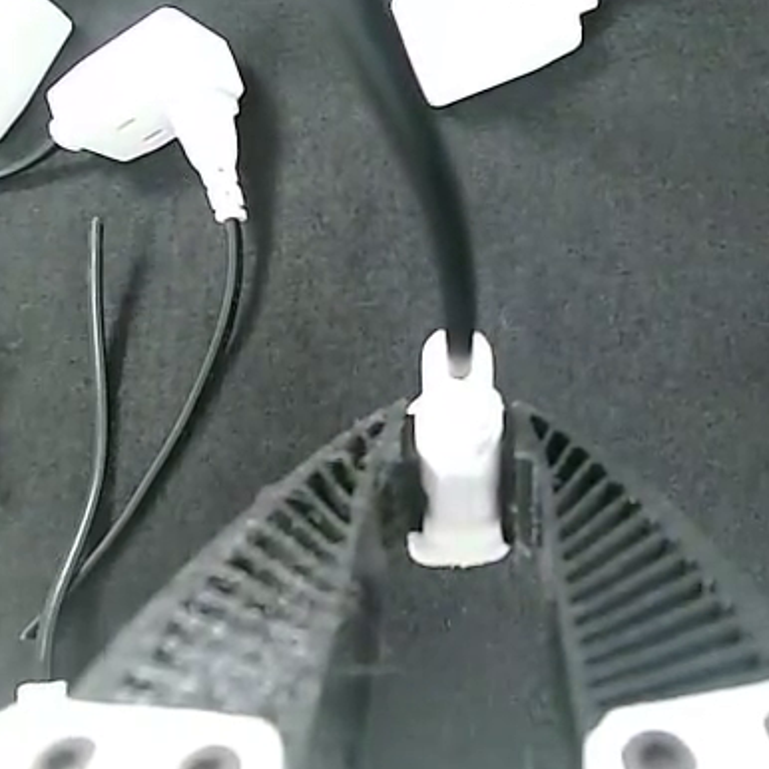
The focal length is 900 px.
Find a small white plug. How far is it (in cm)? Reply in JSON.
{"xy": [459, 447], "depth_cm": 12.6}
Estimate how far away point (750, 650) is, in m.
0.086
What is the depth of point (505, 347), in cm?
24.7
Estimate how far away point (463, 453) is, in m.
0.127
